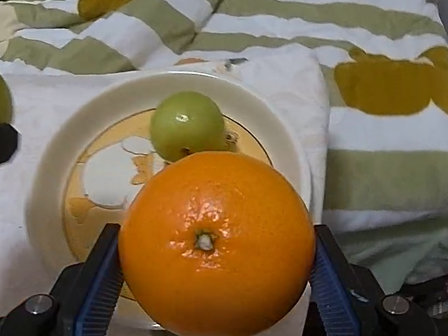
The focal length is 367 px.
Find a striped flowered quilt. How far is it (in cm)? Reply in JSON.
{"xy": [184, 2], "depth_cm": 65.8}
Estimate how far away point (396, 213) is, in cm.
40.9
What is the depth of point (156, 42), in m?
0.612
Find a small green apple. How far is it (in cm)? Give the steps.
Position in the image: (188, 126)
Edge pixels: (148, 133), (224, 117)
Size in pixels = sqrt((224 - 148)**2 + (133 - 117)**2) = 78 px
Real size ~ 5.4 cm
Depth = focal length * real size / size in pixels = 367 * 5.4 / 78 = 25.4 cm
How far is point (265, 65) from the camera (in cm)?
33.5
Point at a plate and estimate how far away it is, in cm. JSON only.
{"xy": [47, 175], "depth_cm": 25.9}
